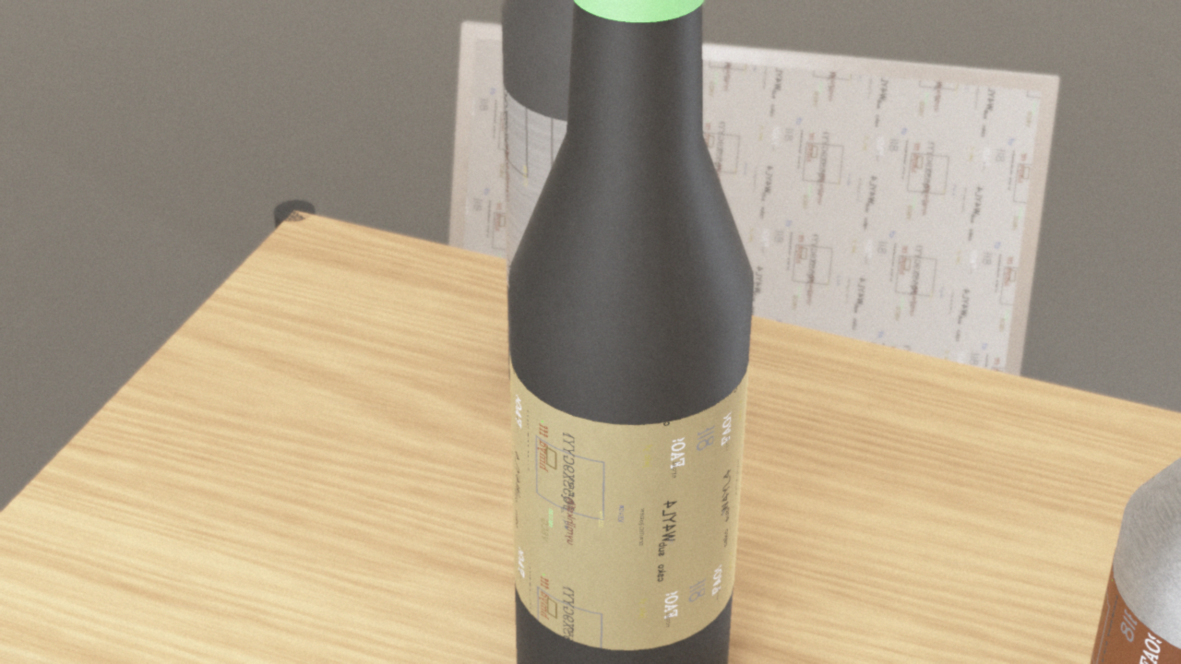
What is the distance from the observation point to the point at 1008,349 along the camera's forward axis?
1.14m

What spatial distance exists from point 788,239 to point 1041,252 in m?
0.27

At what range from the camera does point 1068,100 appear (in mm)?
1500

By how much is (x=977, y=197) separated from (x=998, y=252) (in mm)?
34

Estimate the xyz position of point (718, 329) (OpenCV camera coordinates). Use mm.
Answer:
(30, -1, 461)

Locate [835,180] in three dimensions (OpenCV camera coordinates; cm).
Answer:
(14.1, -8.7, 113.0)

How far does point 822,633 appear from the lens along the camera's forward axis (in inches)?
22.62

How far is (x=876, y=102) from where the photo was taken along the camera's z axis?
111.6 centimetres

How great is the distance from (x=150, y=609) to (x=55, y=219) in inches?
32.38

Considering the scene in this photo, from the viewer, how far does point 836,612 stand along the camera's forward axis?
58.1 cm

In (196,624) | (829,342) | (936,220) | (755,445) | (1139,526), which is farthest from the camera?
(936,220)

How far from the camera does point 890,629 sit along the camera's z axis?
1.889 ft

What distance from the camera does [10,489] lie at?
112.0 cm

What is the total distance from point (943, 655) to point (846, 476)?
0.08 m

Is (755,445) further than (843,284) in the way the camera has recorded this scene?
No

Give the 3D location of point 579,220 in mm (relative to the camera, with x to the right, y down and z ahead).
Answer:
(-2, -26, 451)

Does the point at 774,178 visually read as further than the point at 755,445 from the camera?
Yes

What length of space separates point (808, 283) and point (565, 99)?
0.58 meters

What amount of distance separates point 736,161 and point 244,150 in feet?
1.46

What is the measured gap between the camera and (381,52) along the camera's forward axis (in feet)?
5.10

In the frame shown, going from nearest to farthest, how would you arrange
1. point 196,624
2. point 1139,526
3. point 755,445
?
point 1139,526 → point 196,624 → point 755,445

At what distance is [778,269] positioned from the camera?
114.8 cm

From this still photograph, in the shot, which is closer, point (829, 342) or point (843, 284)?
point (829, 342)
